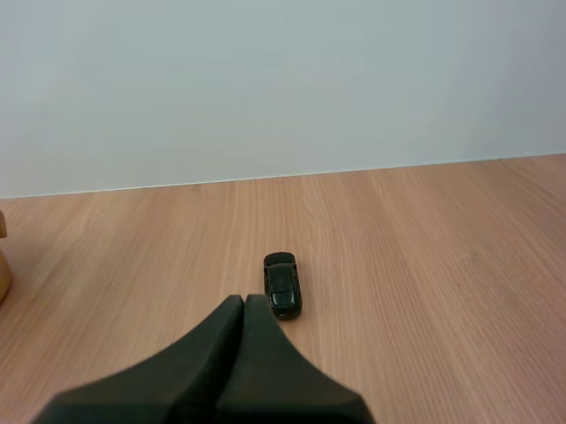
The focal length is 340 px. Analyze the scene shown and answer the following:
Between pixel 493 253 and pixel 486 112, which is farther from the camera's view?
pixel 486 112

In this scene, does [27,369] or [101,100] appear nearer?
[27,369]

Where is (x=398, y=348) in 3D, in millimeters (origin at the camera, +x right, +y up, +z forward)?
(77, -91, 232)

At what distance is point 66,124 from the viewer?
15.16 inches

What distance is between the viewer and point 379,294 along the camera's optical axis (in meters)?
0.270

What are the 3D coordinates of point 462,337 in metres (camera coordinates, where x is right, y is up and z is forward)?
(0.123, -0.085, 0.234)

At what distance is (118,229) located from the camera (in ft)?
1.214

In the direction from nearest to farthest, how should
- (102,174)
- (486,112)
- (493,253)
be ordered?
(493,253) → (486,112) → (102,174)

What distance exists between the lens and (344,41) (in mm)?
347

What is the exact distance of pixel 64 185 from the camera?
0.431m

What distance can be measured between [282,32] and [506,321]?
0.320 m

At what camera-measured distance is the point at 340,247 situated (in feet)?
1.044

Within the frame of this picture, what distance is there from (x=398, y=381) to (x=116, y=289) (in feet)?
0.779

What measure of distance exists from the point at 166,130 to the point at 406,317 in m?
0.318

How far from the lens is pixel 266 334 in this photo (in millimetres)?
86

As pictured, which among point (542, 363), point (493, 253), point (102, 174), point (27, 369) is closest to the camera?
point (542, 363)

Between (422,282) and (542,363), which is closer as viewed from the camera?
(542,363)

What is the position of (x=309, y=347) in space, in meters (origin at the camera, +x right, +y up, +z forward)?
(0.017, -0.092, 0.237)

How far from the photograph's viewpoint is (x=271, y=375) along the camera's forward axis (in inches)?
2.45

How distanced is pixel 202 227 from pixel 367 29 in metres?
0.263

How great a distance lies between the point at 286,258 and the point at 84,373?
168mm

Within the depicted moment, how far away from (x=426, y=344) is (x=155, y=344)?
7.58 inches

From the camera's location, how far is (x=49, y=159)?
40.9 centimetres
